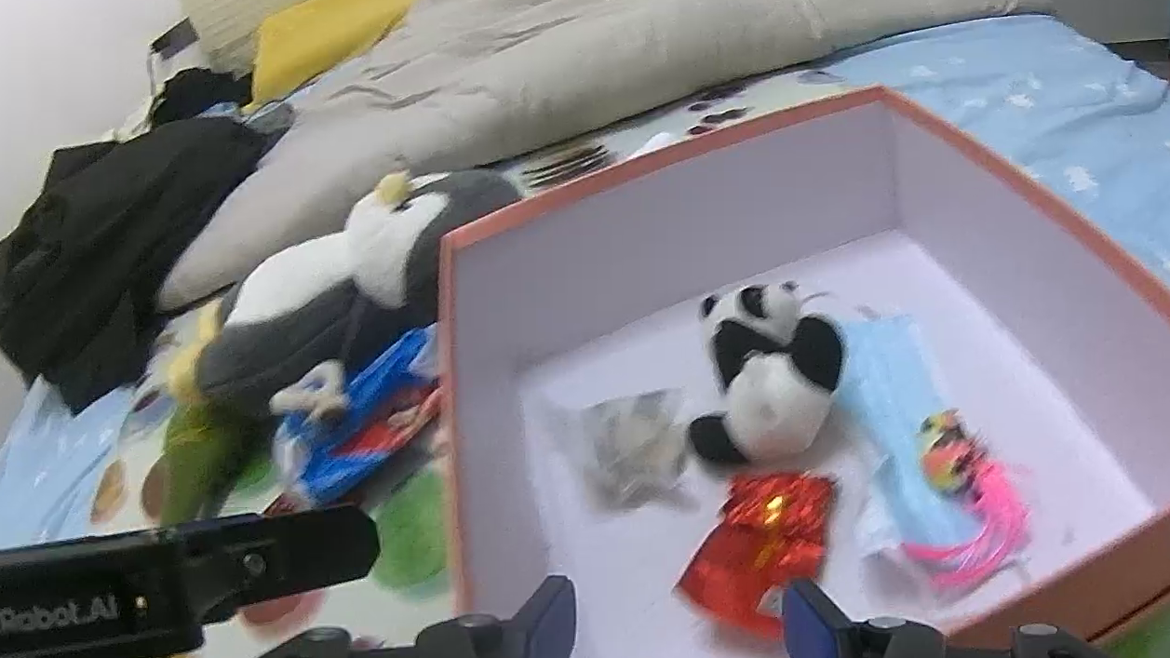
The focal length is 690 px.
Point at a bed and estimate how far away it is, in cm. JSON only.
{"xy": [1133, 160], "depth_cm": 48.5}
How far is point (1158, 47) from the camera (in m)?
1.618
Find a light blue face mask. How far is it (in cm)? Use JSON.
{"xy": [894, 400], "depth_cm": 37.6}
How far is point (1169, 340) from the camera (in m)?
0.241
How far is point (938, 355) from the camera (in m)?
0.397
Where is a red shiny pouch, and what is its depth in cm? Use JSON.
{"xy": [759, 546], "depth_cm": 32.8}
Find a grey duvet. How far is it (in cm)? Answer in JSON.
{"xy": [648, 29], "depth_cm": 66.3}
